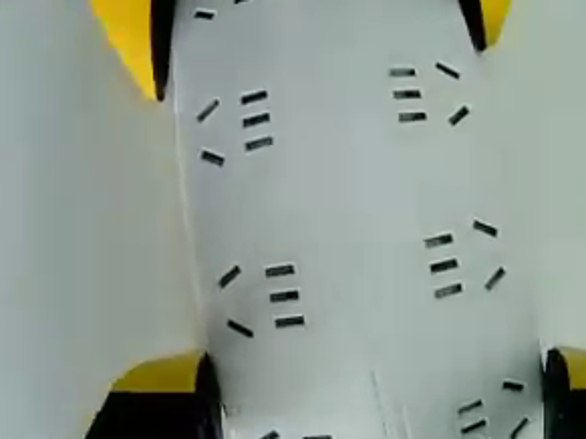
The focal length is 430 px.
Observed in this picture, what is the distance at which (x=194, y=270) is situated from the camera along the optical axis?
11.6cm

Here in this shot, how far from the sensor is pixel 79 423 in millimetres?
138

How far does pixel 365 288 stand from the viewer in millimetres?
102

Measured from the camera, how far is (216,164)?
115 mm

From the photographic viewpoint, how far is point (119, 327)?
0.138m

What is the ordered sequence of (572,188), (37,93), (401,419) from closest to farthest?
(401,419), (572,188), (37,93)

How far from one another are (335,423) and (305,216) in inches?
2.12

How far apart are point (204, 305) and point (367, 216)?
0.050 metres

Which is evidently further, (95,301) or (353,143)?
(95,301)

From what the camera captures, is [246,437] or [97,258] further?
[97,258]

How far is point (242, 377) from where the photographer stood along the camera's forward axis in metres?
0.107

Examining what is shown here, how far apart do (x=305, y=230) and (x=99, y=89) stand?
0.334 feet

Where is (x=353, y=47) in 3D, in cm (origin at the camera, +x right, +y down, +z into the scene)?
(1.6, -4.7, 11.0)

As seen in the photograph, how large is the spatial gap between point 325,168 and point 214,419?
0.070 meters

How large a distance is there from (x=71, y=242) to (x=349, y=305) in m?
0.105

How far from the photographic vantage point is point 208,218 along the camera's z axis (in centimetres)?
11.5

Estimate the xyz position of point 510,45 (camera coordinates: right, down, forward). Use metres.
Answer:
(0.076, -0.062, 0.129)

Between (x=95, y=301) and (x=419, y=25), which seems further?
(x=95, y=301)

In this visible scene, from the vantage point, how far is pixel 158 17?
12.0 centimetres

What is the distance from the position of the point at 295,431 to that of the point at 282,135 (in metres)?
0.078

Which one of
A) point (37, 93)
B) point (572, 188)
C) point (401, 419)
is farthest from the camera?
point (37, 93)

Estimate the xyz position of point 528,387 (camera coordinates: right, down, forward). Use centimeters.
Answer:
(6.1, 4.8, 9.7)

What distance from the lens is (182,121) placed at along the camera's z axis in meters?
0.120
